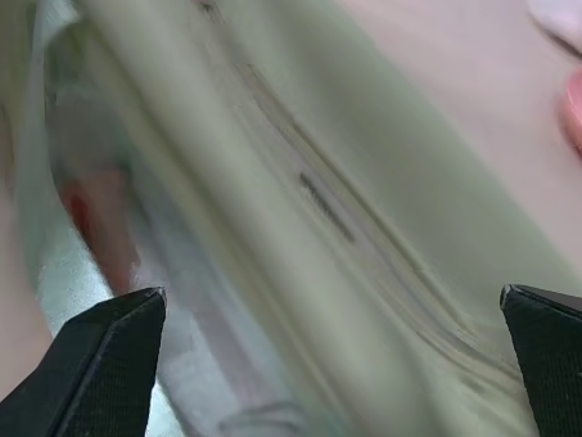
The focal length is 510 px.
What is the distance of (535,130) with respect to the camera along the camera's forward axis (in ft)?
1.525

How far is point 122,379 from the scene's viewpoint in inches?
2.90

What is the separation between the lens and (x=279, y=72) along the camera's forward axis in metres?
0.149

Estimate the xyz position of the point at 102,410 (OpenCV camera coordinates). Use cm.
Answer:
(-2.6, 2.7, 6.8)

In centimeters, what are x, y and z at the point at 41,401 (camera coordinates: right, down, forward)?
(-3.2, 2.3, 6.2)

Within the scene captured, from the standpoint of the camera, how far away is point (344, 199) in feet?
0.454

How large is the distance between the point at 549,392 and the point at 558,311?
17 millimetres

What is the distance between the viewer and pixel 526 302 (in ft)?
0.281

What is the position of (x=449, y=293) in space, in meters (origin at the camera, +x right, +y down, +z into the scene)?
(0.039, 0.019, 0.125)

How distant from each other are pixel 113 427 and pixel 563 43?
26.45 inches

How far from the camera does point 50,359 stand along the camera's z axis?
0.221 ft

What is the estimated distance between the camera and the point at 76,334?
2.82 inches

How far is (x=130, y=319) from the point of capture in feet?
0.254

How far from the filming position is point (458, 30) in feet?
1.730
